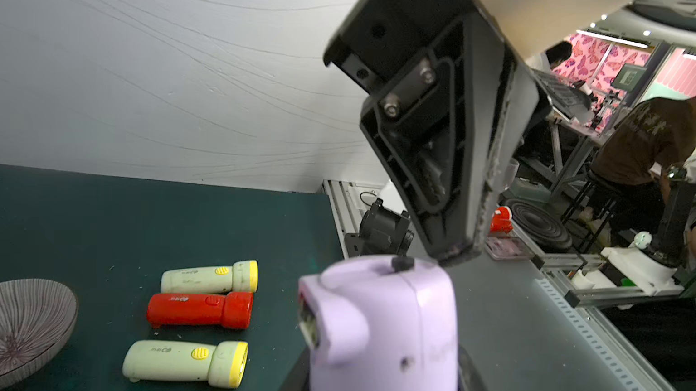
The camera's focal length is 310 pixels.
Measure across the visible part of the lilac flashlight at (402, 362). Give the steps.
Real size ≈ 3.5 cm
Endpoints: (310, 364), (457, 361)
Size in the image = √((457 - 310)² + (364 - 361)²) = 147 px
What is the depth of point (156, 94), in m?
0.596
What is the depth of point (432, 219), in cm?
12.2
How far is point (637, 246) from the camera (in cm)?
84.2
